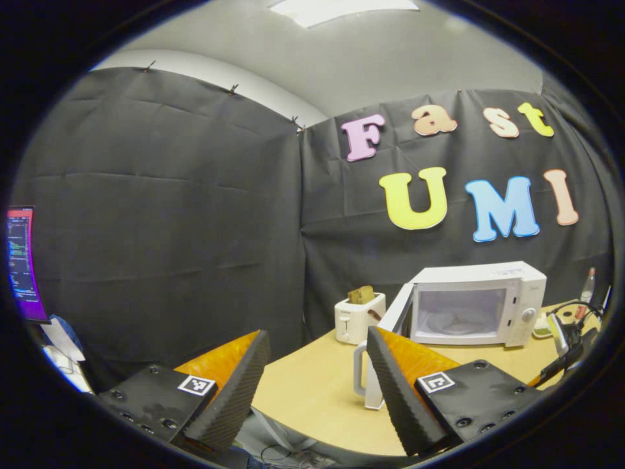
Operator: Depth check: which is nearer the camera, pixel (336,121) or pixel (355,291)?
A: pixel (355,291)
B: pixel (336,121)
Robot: A
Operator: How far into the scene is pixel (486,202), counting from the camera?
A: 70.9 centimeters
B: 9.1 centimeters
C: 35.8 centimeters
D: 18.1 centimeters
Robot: A
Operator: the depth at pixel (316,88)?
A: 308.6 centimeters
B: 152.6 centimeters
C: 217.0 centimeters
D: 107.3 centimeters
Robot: C
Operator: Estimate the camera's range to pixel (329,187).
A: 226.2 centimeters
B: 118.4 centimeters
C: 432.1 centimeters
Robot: B
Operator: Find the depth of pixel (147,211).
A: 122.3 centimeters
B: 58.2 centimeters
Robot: B
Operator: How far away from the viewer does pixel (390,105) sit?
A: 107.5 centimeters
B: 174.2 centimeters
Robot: A
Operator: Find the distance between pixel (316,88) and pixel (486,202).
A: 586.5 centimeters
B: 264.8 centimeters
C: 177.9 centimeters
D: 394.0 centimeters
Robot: B
